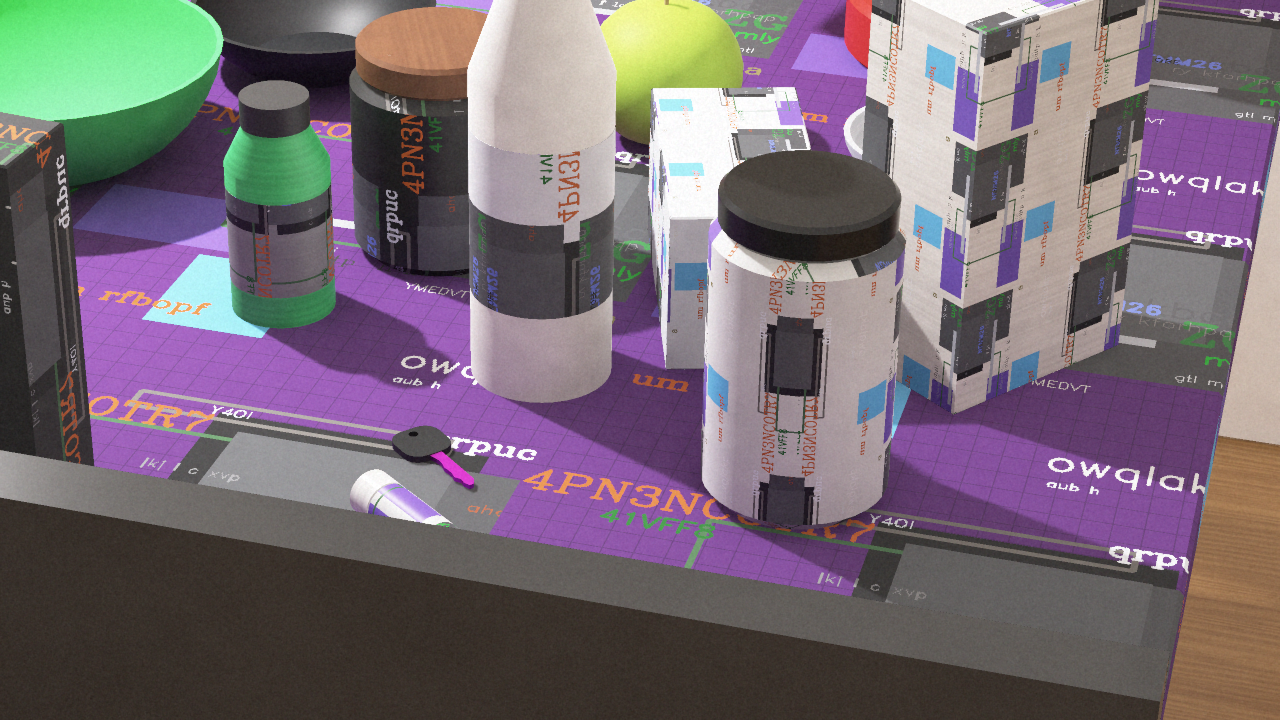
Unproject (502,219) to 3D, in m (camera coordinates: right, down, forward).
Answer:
(-0.056, -0.057, 1.155)

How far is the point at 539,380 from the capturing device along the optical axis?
3.899 feet

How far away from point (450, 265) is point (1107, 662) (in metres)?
0.67

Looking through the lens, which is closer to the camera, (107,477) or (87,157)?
(107,477)

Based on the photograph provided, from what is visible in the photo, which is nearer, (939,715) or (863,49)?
(939,715)

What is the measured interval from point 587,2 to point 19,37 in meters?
0.41

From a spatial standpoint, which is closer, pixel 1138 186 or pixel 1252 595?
pixel 1138 186

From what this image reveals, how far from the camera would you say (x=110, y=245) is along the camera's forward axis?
1.31 metres

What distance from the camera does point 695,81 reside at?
1.37 metres

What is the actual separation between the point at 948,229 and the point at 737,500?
146 mm

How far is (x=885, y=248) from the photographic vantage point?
3.503ft

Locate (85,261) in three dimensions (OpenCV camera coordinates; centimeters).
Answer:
(-25.1, -4.5, 129.4)

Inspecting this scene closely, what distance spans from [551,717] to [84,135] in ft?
2.23

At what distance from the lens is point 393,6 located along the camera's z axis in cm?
150.5

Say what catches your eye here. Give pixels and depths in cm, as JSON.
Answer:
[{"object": "jar", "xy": [801, 338], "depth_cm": 106.5}]

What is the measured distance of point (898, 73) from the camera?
1153mm

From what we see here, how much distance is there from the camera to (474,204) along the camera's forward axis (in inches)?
45.92

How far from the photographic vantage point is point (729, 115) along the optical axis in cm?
127.0
